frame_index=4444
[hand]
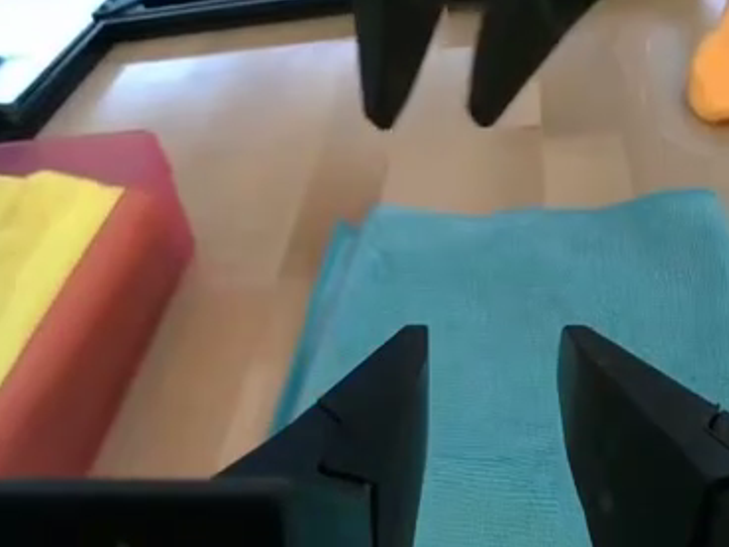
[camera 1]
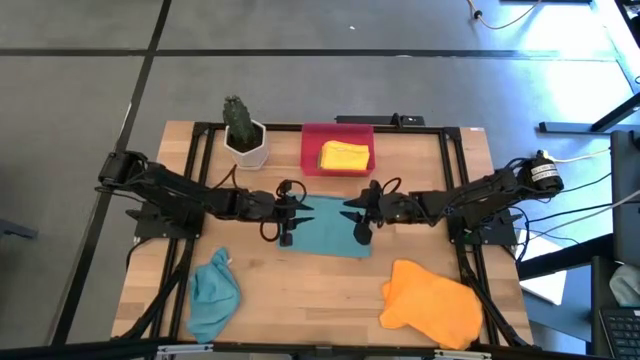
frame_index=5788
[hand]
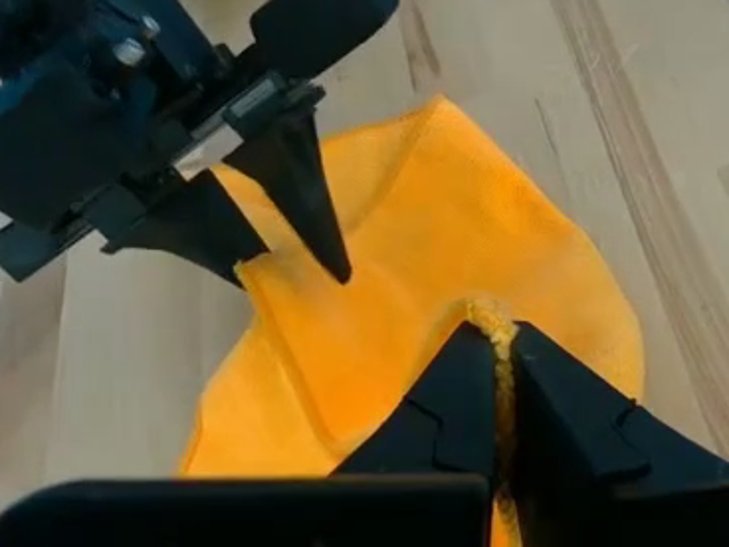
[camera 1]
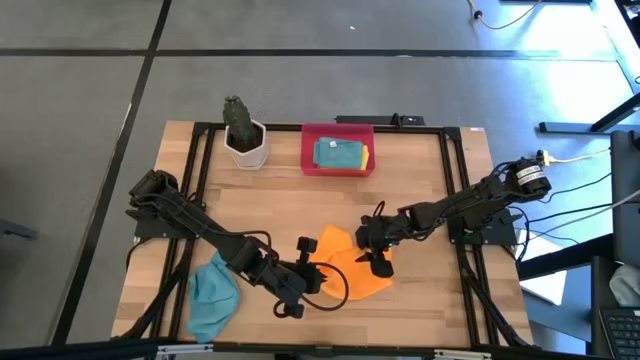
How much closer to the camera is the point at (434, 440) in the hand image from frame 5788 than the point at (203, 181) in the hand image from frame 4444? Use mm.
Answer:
360 mm.
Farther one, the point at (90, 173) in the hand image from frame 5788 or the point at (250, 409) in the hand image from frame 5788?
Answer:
The point at (250, 409) in the hand image from frame 5788.
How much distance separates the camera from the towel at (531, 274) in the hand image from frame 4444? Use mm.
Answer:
306 mm.
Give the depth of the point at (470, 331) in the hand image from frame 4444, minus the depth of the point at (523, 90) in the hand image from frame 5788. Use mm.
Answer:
-66 mm.
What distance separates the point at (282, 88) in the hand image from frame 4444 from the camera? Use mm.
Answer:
488 mm.
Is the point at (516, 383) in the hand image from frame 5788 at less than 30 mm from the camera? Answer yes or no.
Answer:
No.
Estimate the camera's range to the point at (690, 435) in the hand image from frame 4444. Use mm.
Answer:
65 mm.
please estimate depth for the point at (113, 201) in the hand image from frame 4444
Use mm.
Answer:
335 mm.
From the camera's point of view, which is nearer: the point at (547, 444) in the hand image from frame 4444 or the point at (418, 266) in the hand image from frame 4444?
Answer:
The point at (547, 444) in the hand image from frame 4444.
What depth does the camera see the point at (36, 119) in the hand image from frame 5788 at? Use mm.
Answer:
190 mm.
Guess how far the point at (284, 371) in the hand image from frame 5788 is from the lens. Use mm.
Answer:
321 mm.
